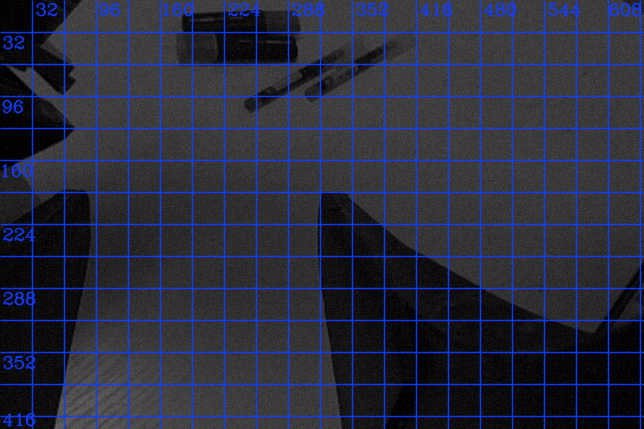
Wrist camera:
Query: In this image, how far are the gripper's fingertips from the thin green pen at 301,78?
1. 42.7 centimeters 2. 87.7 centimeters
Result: 1
